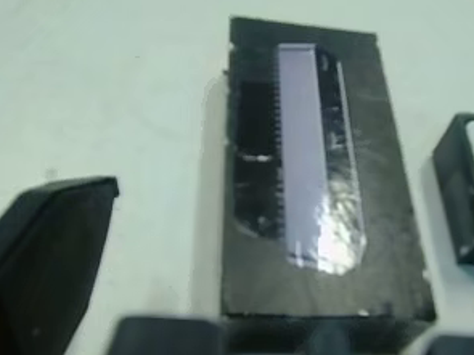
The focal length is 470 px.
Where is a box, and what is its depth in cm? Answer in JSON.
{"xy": [320, 236], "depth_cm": 12.7}
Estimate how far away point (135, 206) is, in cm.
15.9
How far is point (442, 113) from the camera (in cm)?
20.6
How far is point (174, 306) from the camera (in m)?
0.144
